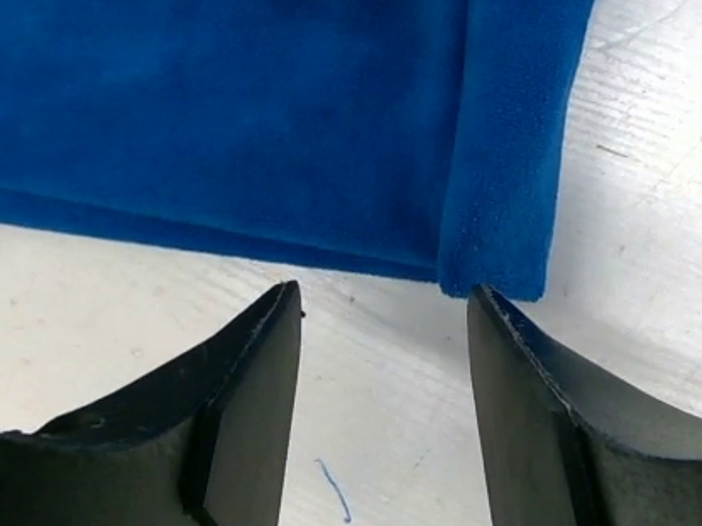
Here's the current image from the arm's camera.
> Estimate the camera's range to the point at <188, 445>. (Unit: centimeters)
It's roughly 7.5 centimeters from the lens.
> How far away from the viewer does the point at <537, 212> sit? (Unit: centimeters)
Somewhere near 17.7 centimeters.
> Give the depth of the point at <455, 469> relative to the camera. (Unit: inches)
Maybe 8.7 inches.
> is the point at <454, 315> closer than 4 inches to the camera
Nope.
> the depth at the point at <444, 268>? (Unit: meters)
Looks like 0.178 meters.
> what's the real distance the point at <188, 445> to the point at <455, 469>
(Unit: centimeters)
About 16.2 centimeters, straight-line.
